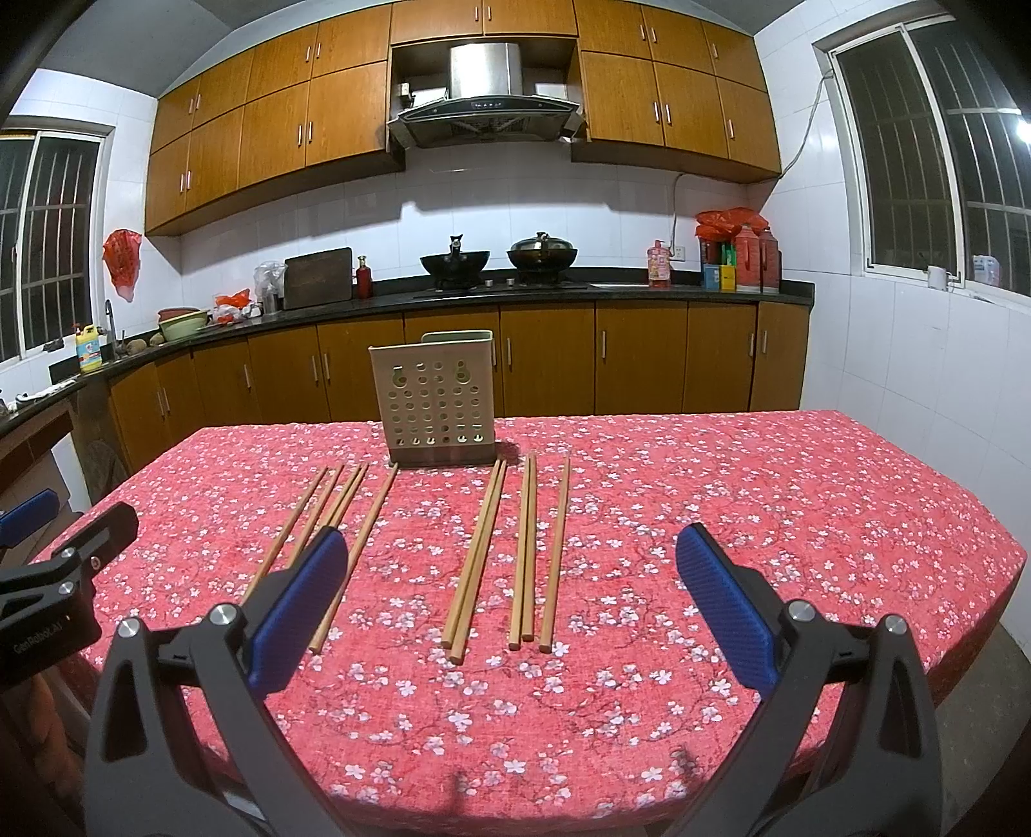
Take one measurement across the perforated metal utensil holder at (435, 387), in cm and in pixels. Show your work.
Actual size: about 13.0 cm
Edge pixels: (378, 401), (493, 396)
Apparent size = sqrt((493 - 378)^2 + (401 - 396)^2) = 115 px
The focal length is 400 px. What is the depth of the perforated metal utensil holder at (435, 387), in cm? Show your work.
Distance from the camera = focal length * actual size / apparent size = 400 * 13.0 / 115 = 45.2 cm
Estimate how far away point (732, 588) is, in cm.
7.4
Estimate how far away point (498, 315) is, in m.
1.518
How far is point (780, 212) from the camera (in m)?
1.610
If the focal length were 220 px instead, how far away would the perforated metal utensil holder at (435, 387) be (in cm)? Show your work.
Distance from the camera = focal length * actual size / apparent size = 220 * 13.0 / 115 = 24.9 cm
